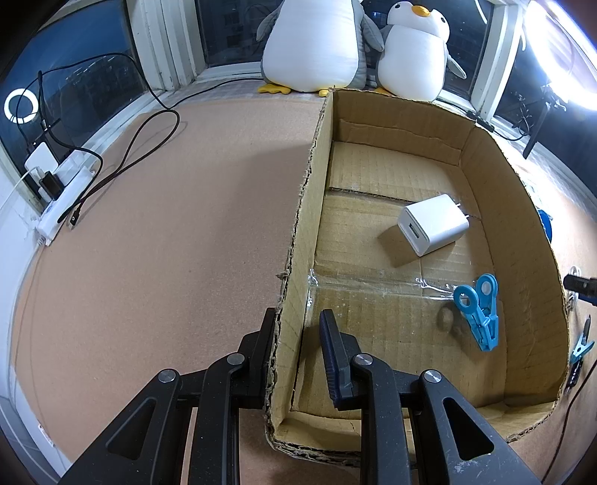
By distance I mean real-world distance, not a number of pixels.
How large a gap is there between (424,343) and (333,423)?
73 mm

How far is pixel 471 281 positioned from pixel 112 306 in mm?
286

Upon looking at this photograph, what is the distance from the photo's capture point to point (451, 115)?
165 millimetres

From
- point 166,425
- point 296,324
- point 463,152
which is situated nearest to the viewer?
point 166,425

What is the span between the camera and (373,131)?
20.6 centimetres

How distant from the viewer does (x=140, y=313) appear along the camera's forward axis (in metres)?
0.136

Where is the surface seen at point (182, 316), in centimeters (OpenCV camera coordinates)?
(-8.0, 4.2, 13.7)

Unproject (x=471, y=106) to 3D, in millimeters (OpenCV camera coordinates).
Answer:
(387, -336, 327)

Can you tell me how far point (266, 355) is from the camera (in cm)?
8.0

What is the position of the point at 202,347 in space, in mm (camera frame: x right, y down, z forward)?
(-62, 59, 128)

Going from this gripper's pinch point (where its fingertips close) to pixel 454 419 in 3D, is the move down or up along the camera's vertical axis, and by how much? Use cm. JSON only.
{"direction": "down", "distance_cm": 2.0}

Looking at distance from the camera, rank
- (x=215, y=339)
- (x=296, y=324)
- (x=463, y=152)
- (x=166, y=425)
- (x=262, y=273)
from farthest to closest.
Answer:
1. (x=463, y=152)
2. (x=262, y=273)
3. (x=215, y=339)
4. (x=296, y=324)
5. (x=166, y=425)

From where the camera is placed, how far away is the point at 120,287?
0.480ft

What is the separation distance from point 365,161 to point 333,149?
0.035 metres

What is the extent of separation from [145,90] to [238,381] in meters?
0.623

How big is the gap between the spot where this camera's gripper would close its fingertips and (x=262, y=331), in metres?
0.042

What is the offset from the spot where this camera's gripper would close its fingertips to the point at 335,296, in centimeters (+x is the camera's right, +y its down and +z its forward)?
(2.3, -0.9, 0.9)

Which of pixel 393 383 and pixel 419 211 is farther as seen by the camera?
pixel 419 211

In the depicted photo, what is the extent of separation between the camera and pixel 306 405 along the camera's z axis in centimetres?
10.8

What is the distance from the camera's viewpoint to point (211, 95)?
1.091 feet

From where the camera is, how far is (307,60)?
0.254m

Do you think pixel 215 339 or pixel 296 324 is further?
pixel 215 339

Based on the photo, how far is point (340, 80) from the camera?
0.937 feet

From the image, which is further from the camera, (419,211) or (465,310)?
(419,211)

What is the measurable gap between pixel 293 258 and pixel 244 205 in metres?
0.113

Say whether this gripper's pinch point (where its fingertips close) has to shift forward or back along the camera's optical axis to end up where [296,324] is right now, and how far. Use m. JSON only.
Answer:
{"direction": "back", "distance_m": 0.030}

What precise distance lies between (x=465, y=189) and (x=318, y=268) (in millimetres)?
181
